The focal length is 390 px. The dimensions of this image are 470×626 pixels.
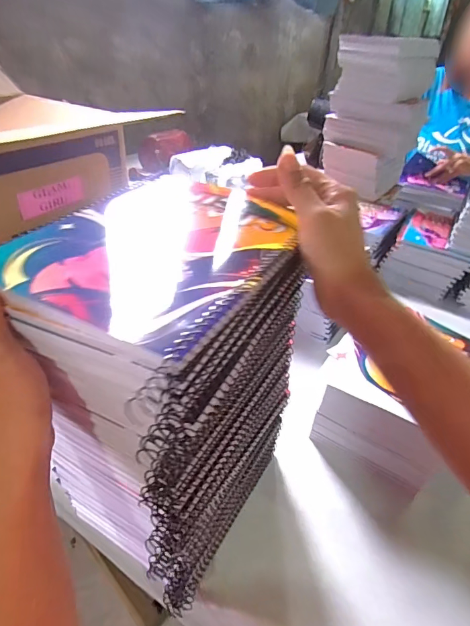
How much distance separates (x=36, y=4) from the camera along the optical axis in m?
1.185

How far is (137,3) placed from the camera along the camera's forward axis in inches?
53.94

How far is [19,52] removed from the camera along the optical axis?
3.978 ft

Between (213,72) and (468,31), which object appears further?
(213,72)

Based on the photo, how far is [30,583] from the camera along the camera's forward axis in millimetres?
204

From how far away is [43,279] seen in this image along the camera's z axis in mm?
207

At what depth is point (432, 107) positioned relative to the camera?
1.238 meters

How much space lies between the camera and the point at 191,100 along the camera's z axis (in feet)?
5.747

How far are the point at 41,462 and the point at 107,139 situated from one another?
2.470ft

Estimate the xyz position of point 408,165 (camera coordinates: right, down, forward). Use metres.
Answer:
(0.512, -0.435, 1.166)

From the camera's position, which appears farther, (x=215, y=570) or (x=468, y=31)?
(x=468, y=31)

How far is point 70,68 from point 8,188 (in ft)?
2.906

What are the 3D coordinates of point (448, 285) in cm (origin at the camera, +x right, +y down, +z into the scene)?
(44.9, -5.7, 82.9)

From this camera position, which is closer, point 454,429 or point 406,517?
point 454,429

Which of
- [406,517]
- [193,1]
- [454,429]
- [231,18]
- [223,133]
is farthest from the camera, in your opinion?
[223,133]

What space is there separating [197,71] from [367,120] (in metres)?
1.091

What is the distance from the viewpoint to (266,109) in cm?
215.4

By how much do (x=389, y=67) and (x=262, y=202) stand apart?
734mm

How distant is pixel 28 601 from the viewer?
20.4 cm

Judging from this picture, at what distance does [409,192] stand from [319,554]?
105.6 centimetres

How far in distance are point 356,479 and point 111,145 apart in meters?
0.766

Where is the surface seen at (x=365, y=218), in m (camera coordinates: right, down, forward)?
(0.296, -0.215, 0.895)

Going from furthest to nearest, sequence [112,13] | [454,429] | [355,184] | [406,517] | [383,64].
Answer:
[112,13] > [355,184] > [383,64] > [406,517] > [454,429]
